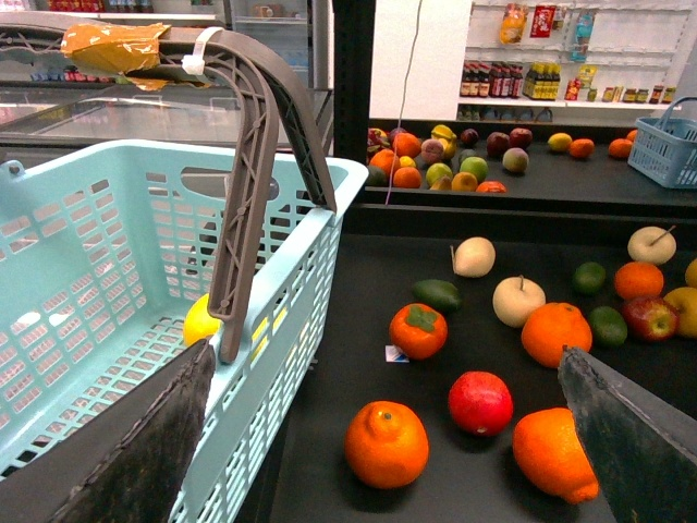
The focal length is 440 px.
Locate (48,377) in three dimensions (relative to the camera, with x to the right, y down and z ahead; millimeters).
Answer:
(-270, 101, 388)

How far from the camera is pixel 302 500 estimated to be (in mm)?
469

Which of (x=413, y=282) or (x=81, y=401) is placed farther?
(x=413, y=282)

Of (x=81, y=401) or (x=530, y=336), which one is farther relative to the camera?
(x=530, y=336)

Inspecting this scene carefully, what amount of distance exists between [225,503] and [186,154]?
31.9cm

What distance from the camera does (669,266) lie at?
2.962 feet

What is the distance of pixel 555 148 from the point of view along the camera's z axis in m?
1.578

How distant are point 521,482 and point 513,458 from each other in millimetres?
30

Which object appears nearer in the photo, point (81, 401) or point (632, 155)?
point (81, 401)

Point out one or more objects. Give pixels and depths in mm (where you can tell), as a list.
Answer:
- black shelf tier [359, 274]
- light-blue basket [121, 251]: 464 mm
- lemon [200, 324]
- grey handle [255, 185]: 179 mm

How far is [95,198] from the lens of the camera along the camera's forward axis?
1.395 feet

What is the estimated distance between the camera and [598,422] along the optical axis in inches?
3.44

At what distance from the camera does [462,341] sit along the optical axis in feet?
2.285

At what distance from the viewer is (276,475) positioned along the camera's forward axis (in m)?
0.487

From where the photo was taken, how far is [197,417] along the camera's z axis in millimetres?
92

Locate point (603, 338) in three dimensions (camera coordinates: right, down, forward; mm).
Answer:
(406, 115, 682)

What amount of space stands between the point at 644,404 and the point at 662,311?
769mm

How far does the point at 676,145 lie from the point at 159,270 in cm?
143.7
